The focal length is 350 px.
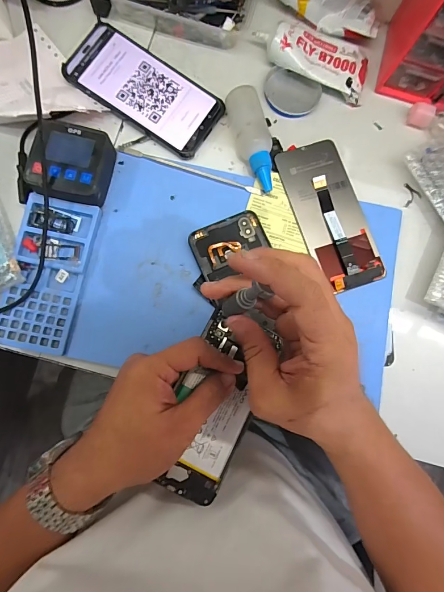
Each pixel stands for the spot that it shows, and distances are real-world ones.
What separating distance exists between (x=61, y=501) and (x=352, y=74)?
1.608ft

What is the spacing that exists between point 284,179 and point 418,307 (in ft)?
0.641

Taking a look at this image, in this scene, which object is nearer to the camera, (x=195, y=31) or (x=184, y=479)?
(x=184, y=479)

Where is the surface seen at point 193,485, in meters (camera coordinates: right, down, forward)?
(-0.023, 0.153, 0.278)

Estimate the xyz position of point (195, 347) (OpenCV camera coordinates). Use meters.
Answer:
(-0.021, 0.041, 0.271)

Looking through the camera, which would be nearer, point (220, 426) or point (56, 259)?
point (220, 426)

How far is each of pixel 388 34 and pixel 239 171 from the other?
9.90 inches

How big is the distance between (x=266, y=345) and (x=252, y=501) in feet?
0.468

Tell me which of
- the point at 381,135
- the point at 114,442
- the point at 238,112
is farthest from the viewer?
the point at 381,135

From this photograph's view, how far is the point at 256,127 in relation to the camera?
0.350 metres

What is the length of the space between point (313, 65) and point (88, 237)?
0.306 metres

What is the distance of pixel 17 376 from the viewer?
1.024 metres

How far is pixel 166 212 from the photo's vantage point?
360mm

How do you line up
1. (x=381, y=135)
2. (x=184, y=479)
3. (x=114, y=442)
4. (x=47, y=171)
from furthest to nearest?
(x=381, y=135) → (x=47, y=171) → (x=184, y=479) → (x=114, y=442)

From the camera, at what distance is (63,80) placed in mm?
367

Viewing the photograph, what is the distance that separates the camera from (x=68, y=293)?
1.108 ft

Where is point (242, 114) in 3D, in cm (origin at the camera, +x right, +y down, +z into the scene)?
(2.1, -18.6, 35.4)

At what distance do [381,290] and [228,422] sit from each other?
20.8cm

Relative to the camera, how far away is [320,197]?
36.7 cm

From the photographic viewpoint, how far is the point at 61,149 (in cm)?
33.2

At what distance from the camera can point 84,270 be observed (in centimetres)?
34.1

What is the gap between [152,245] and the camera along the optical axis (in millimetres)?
353

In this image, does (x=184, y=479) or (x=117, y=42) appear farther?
(x=117, y=42)
